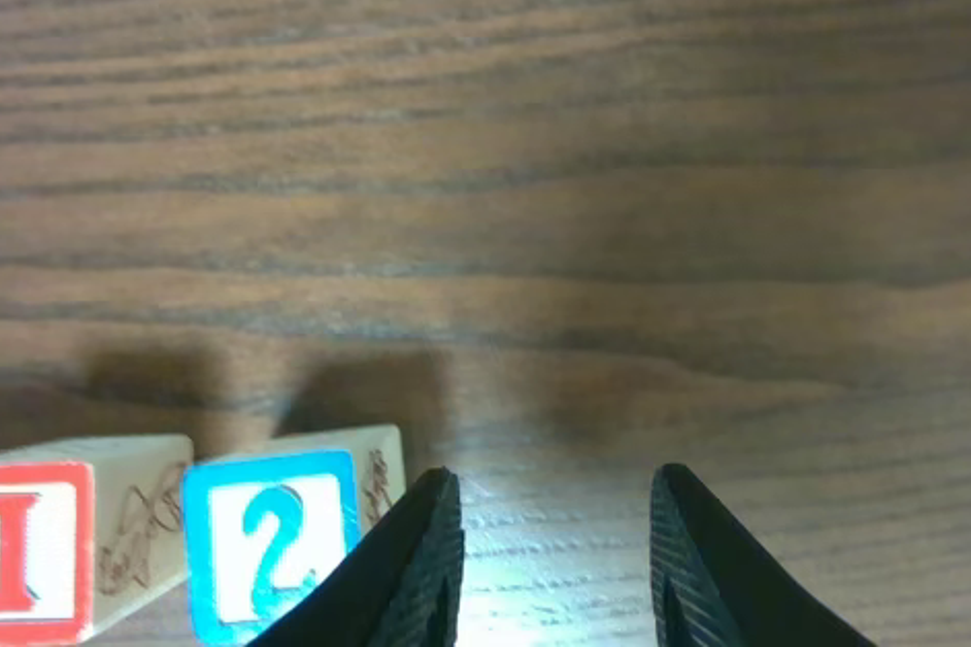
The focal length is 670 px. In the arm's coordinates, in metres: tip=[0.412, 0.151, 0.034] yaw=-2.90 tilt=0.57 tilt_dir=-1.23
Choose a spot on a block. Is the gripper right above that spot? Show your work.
Block: at (52, 514)
Going straight down, the gripper lands at: (561, 471)
Error right in the image: about -0.084 m
Error up in the image: about -0.004 m
Image right, in the arm's axes = (cos(yaw), sin(yaw)) = (cos(-2.90), sin(-2.90)) = (-0.971, -0.239)
Image up, in the arm's axes = (-sin(yaw), cos(yaw)) = (0.239, -0.971)
Move = error right * image right + error up * image up = -0.084 * (-0.971, -0.239) + (-0.004) * (0.239, -0.971) = (0.081, 0.024) m
Target = tip + move = (0.412, 0.151) + (0.081, 0.024) = (0.493, 0.175) m
Distance to move = sqrt(0.081^2 + 0.024^2) = 0.084 m
Lined up (within 0.02 m)? 0.084 >= 0.02, so no
